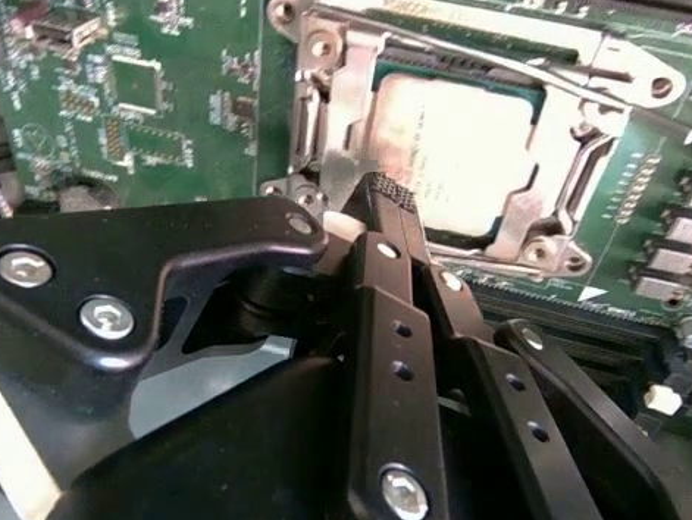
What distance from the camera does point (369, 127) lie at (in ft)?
0.51

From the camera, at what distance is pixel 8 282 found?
69 millimetres

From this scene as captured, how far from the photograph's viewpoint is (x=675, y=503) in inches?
3.51

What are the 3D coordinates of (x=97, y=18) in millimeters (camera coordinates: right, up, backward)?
(-70, 68, -159)

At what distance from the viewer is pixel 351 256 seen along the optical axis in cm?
11.9

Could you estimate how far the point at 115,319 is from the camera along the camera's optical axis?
0.07 m

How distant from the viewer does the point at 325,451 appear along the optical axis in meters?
0.07

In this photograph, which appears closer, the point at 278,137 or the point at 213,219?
the point at 213,219

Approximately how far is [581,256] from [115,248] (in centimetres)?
13.5

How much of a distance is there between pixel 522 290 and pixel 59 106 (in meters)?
0.16

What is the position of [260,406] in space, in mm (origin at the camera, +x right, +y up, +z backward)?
(-11, -19, -76)

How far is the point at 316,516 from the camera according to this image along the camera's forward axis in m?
0.07

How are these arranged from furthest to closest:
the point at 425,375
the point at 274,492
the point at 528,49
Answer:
the point at 528,49 > the point at 425,375 > the point at 274,492

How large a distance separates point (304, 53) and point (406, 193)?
45 mm

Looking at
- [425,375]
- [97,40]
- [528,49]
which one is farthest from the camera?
[97,40]

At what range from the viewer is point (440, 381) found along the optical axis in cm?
10.8

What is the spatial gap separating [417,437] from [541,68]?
0.10m

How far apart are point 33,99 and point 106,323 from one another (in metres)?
0.14

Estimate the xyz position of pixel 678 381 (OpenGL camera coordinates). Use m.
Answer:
(0.096, -0.035, -0.170)

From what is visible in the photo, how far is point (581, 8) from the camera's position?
5.18 inches

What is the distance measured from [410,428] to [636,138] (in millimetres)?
112

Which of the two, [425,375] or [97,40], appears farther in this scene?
[97,40]

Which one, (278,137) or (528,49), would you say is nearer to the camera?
(528,49)
